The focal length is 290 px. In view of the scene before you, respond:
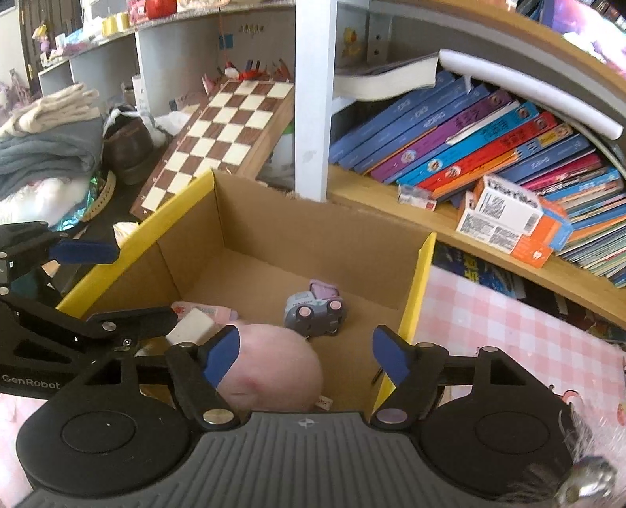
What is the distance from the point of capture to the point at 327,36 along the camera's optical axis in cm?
24.6

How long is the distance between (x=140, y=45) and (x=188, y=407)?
656mm

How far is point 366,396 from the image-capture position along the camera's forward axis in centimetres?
25.0

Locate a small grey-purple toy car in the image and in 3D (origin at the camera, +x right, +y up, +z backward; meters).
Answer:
[316, 309], at (0.003, -0.051, -0.268)

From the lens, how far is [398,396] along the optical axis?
0.206ft

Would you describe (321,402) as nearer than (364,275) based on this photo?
Yes

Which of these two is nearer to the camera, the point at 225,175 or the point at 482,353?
the point at 482,353

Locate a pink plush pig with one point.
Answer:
(274, 369)

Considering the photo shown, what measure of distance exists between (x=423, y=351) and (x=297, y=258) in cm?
24.7

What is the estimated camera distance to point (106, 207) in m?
0.373

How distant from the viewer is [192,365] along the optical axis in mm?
75

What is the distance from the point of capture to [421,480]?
3.6cm

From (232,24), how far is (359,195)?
0.558 metres

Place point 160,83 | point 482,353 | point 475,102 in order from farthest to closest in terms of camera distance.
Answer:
point 160,83, point 475,102, point 482,353

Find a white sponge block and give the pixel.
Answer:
(191, 326)

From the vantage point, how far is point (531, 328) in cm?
30.5

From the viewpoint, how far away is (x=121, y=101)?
689 mm

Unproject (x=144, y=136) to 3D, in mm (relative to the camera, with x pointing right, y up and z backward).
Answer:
(-255, 181, -370)

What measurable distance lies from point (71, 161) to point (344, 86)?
1.292 feet

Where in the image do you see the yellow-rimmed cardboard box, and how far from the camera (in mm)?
[422, 281], 200 mm

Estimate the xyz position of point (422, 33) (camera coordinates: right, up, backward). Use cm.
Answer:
(20.2, 40.3, -39.8)

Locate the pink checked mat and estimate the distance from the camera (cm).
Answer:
(492, 325), 31.0 cm
